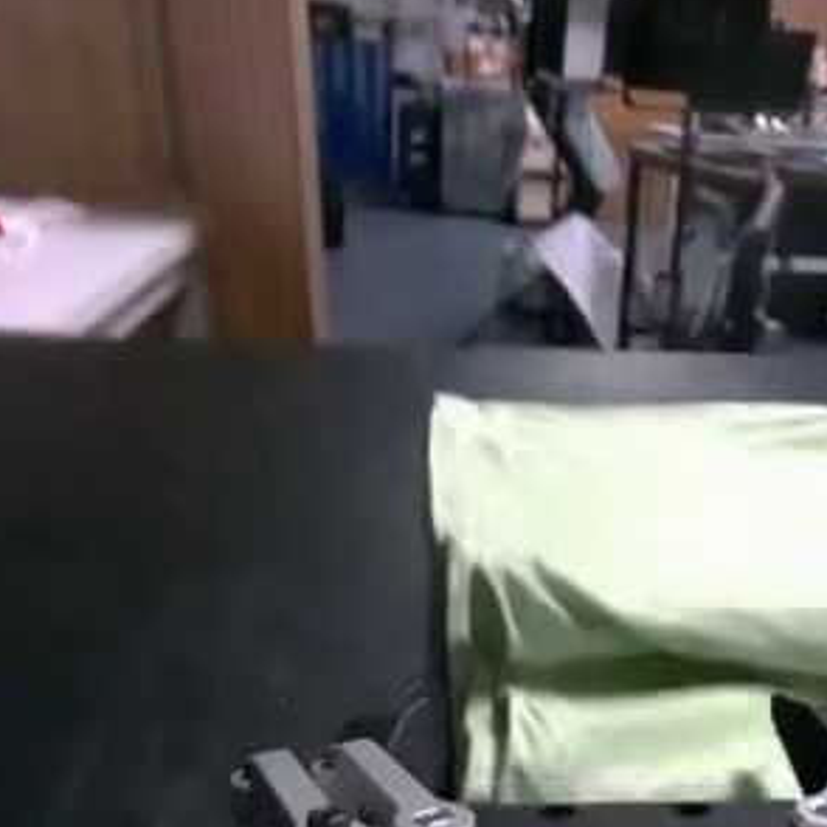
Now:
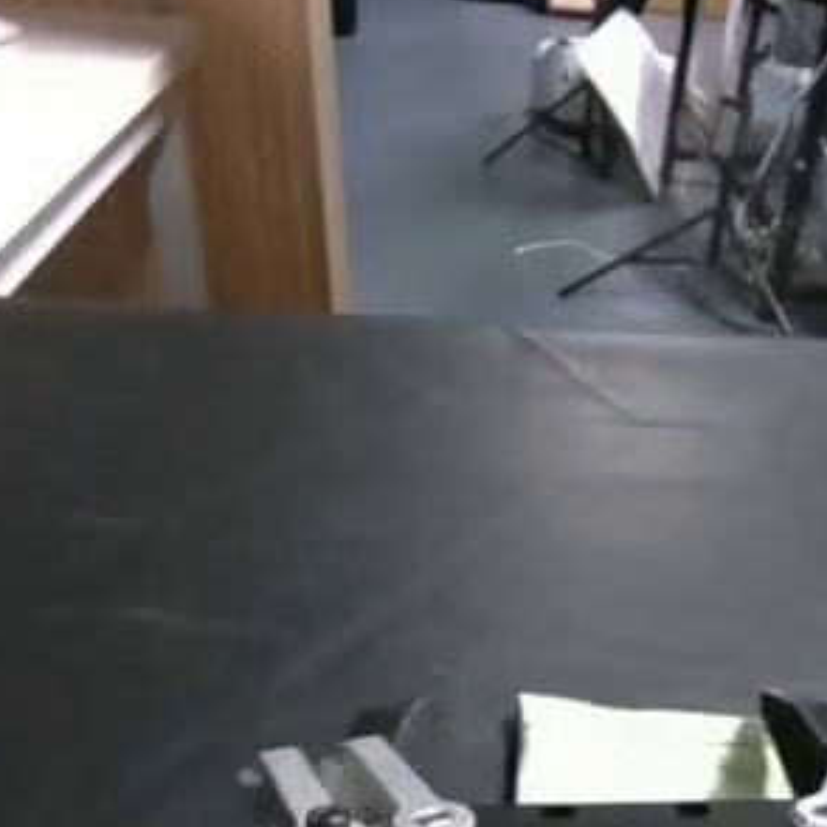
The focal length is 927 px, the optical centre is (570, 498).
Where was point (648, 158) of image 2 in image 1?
[604, 334]
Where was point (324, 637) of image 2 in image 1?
[310, 457]
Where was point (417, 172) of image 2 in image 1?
hidden
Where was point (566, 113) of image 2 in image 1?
[531, 301]
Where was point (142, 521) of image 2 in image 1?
[202, 418]
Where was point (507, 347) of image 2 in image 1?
[431, 354]
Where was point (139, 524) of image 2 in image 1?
[201, 419]
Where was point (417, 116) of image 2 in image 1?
[398, 309]
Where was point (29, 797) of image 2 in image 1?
[152, 501]
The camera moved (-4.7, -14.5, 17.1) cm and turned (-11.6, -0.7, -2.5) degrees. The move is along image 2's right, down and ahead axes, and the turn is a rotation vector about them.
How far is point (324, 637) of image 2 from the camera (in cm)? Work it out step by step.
In image 1: (310, 457)
Lens distortion: small
Corrected for the turn = (310, 457) rotated by (11.6, 0.7, 2.5) degrees = (321, 254)
Disparity in y = 254 - 637 = -383 px
Pixels from centre = 254 - 498 = -244 px
Depth = (focal length · move down - pixels from centre · move ahead) / disparity = (927 · (-14.5) - (-244) · 17.1) / (-383) = (-13441.5 - (-4172.4)) / (-383) = -9269.1 / (-383) = 24.2 cm
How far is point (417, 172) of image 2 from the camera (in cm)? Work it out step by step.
In image 1: hidden, so can't triangulate
Estimated depth ≈ 295.6 cm
